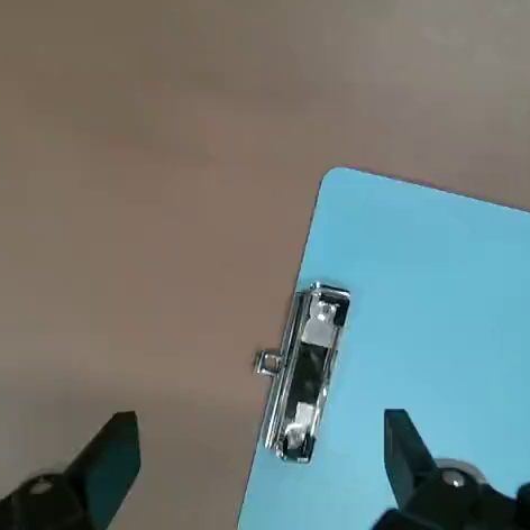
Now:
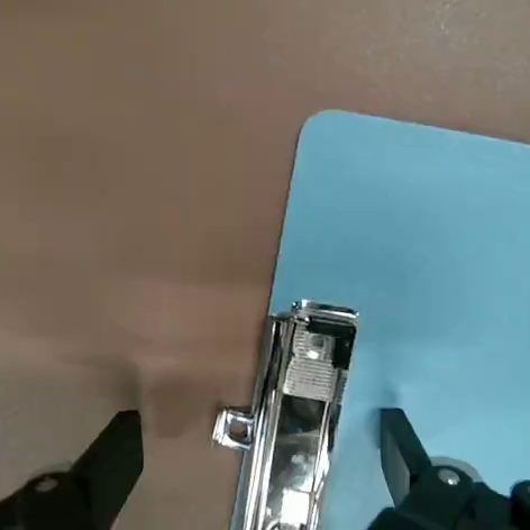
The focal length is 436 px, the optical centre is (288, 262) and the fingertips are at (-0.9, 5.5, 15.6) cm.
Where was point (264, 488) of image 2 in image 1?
[284, 401]
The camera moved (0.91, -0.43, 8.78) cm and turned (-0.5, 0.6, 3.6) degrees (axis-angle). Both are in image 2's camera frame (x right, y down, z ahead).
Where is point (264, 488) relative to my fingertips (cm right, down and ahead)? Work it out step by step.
Same point in image 1: (284, 401)
Lens distortion: small
With the camera's turn undone = (284, 401) rotated by (0.5, -0.6, -3.6) degrees = (288, 397)
Disparity in y = 397 - 488 = -91 px
Pixels from centre = 397 - 262 = 135 px
Depth = (focal length · move down - pixels from centre · move ahead) / disparity = (436 · (-0.43) - 135 · 8.78) / (-91) = (-187.48 - 1185.3) / (-91) = -1372.78 / (-91) = 15.1 cm
Right of the camera = (x - centre x) · depth / focal length = (264 - 288) · 15.1 / 436 = -0.8 cm
Down from the camera = (y - centre y) · depth / focal length = (488 - 262) · 15.1 / 436 = 7.8 cm
Offset = (right, down, depth) - fingertips = (-0.8, 7.8, 15.1) - (-0.9, 5.5, 15.6) = (0.1, 2.3, -0.5) cm
Between the fingers? no
